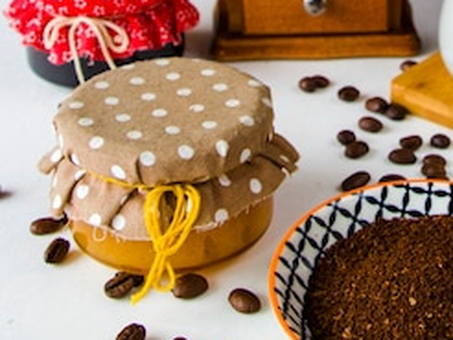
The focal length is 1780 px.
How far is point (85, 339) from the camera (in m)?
0.627
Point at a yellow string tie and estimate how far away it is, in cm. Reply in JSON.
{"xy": [168, 234], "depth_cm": 63.6}
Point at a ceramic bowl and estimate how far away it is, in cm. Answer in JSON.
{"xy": [439, 203], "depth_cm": 67.4}
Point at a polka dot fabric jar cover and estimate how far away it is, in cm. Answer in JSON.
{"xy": [164, 157], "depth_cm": 63.7}
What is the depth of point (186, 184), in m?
0.641
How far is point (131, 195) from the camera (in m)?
0.642
